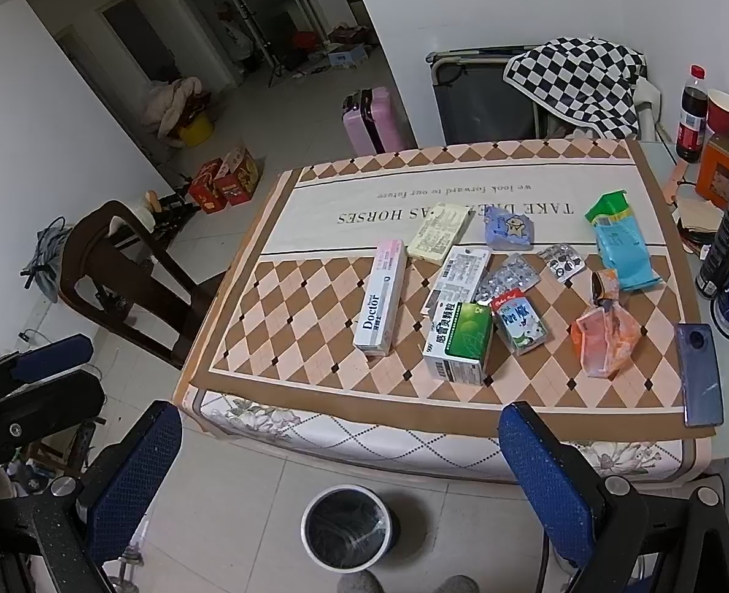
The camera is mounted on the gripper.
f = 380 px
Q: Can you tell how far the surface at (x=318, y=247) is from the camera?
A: 77.7 cm
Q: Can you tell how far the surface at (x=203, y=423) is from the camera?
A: 69.2 cm
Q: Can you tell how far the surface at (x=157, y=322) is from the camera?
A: 203.0 cm
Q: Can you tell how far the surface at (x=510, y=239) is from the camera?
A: 59.5 cm
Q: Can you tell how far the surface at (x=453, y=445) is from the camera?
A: 46.3 cm
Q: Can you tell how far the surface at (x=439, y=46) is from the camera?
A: 120.6 cm
